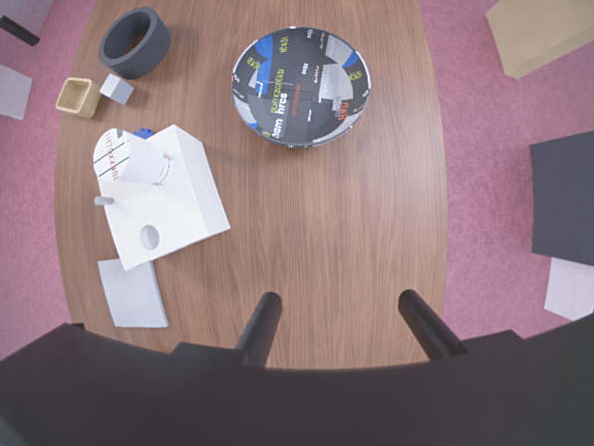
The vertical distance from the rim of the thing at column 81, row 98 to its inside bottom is 2.6 centimetres.
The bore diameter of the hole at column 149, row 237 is 2.3 centimetres.
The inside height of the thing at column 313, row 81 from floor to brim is 4.4 centimetres.
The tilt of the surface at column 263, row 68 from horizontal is 44°.
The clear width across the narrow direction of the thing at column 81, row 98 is 4.3 centimetres.
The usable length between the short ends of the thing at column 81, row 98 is 6.8 centimetres.
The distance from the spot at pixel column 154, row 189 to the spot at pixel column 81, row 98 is 26.6 centimetres.
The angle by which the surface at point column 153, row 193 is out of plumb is 90°.
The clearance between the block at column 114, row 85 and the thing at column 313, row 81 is 15.9 centimetres.
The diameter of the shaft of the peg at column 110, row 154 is 3.5 centimetres.
